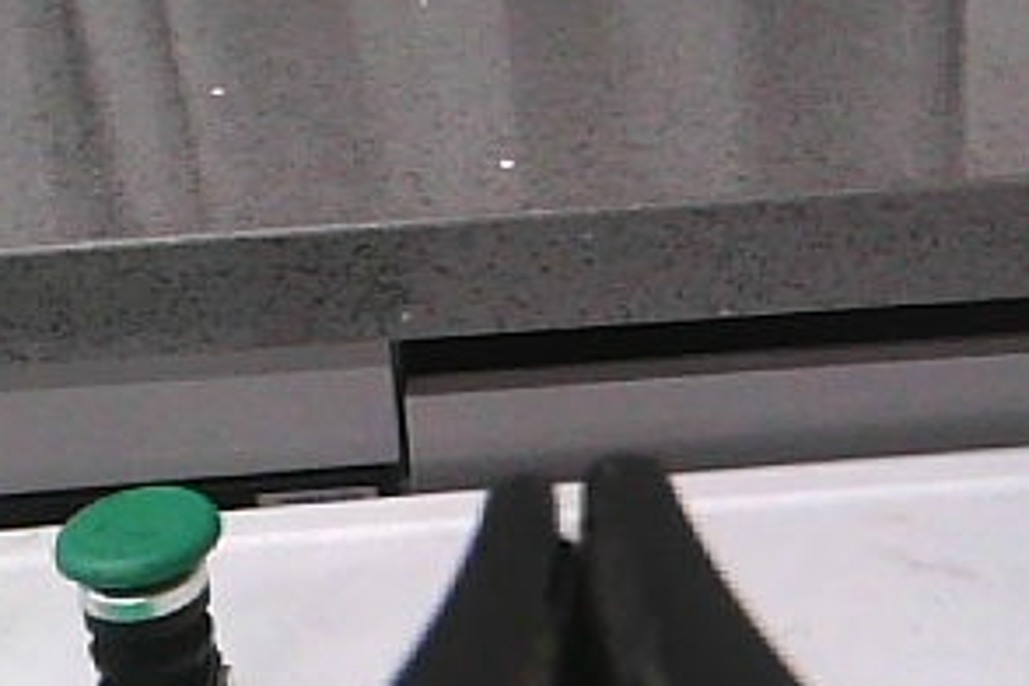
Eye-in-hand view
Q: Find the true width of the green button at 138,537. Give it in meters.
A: That'd be about 0.037 m.
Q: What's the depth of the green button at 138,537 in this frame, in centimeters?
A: About 39.9 cm from the camera.
